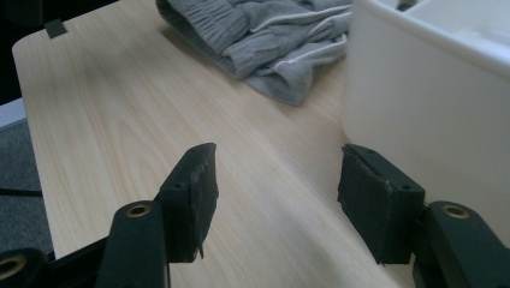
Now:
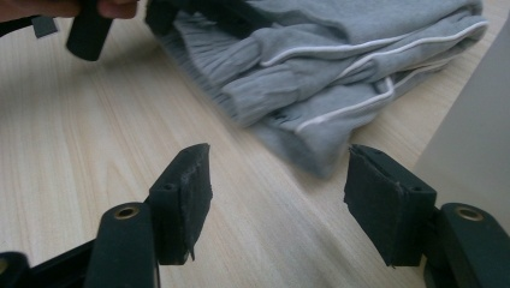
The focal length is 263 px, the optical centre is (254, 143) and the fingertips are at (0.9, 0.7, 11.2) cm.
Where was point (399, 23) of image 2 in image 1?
out of view
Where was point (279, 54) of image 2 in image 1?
[263, 23]
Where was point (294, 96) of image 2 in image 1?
[276, 53]
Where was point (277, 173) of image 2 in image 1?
[266, 110]
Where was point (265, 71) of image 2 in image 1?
[253, 35]
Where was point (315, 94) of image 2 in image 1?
[291, 50]
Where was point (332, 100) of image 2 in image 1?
[302, 51]
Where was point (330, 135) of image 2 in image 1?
[298, 68]
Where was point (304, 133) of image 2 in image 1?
[280, 68]
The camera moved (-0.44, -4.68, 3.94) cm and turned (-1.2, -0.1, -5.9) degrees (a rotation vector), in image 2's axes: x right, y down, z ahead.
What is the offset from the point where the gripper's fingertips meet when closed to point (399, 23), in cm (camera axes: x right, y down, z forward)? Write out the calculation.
Match in image 1: out of view, so can't triangulate
Depth ≈ 16.0 cm
Right of the camera ≈ 9.0 cm
Down from the camera ≈ -7.5 cm
From the fingertips = (right, down, depth) - fingertips = (9.0, -7.5, 16.0) - (0.9, 0.7, 11.2) = (8.1, -8.2, 4.8) cm
Between the fingers? no
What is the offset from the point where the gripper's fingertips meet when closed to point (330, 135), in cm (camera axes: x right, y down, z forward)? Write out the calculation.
Match in image 1: (298, 68)
Lens distortion: small
Without the rotation = (298, 68) rotated by (1.2, 0.1, 5.9) degrees = (307, 67)
Disparity in y = 67 - 135 = -68 px
Pixels from centre = 67 - 143 = -76 px
Depth = (focal length × move down - pixels from centre × move ahead) / disparity = (263 × (-4.68) - (-76) × 3.94) / (-68) = (-1230.84 - (-299.44)) / (-68) = -931.4 / (-68) = 13.7 cm
Right of the camera = (x - centre x) × depth / focal length = (330 - 254) × 13.7 / 263 = 4.0 cm
Down from the camera = (y - centre y) × depth / focal length = (135 - 143) × 13.7 / 263 = -0.4 cm
From the fingertips = (right, down, depth) - fingertips = (4.0, -0.4, 13.7) - (0.9, 0.7, 11.2) = (3.1, -1.1, 2.5) cm
Between the fingers? no
